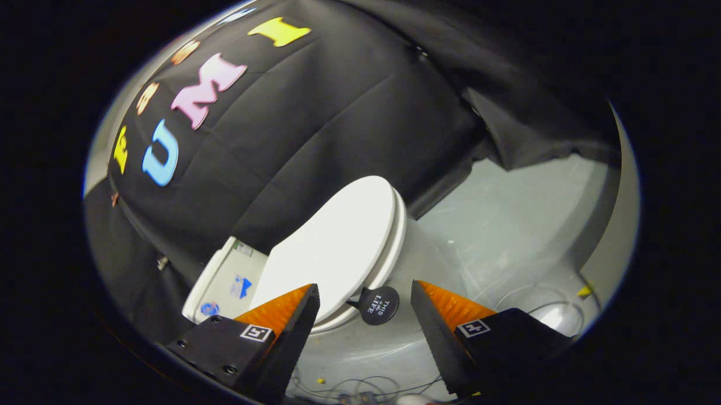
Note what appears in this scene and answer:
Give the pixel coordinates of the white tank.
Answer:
(219, 282)

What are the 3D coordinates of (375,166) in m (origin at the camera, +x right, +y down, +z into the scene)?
(0.054, -0.153, 0.694)

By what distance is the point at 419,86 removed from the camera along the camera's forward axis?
583 mm

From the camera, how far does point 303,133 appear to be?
613 mm

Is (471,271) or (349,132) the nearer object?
(471,271)

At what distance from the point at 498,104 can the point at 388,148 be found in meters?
0.479

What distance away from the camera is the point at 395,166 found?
703 mm

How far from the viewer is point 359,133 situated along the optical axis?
0.639m

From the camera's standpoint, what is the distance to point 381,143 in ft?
2.174

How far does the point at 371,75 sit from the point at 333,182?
0.491m

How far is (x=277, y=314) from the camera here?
89mm

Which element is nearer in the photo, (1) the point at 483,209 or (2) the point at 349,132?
(1) the point at 483,209

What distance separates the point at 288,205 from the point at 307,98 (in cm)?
46.3

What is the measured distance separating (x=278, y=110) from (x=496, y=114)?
795 millimetres

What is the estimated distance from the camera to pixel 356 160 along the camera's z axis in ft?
2.220

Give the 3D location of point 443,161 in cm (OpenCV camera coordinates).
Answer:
(33.8, -19.7, 72.0)

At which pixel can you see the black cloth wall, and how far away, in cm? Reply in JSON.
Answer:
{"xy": [313, 124], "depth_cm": 60.5}

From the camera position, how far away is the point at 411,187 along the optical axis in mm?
745
